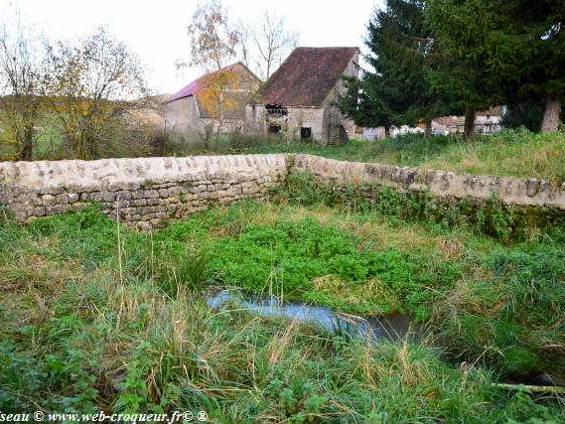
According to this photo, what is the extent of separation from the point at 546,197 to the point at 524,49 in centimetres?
507

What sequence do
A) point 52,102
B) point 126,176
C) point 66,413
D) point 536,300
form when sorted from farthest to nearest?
point 52,102, point 126,176, point 536,300, point 66,413

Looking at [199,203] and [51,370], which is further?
[199,203]

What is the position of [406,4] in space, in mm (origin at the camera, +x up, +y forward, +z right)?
(8558, 19261, 5115)

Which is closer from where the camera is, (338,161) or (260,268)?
(260,268)

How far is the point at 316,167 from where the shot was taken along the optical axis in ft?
33.9

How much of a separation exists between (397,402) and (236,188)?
6877mm

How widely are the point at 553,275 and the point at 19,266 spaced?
5.81 m

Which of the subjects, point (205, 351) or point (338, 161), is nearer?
point (205, 351)

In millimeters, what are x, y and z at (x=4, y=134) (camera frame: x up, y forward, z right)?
(1926, 11475, -6914)

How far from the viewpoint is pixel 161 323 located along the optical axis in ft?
11.7

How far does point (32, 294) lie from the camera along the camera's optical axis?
168 inches

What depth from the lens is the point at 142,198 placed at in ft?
25.7

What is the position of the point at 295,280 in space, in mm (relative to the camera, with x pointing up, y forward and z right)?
(-854, 5800, 160)

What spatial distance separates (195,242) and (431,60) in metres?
12.5

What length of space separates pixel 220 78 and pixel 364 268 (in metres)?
23.8

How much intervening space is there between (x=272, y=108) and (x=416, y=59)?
13.7 metres

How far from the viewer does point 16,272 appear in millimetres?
4596

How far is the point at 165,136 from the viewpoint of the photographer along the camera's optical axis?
1725cm

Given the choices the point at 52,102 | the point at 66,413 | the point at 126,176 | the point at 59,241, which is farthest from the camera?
the point at 52,102

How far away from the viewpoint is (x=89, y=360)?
299 cm

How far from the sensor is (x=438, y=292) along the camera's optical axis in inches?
215

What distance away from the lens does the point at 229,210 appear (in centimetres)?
876
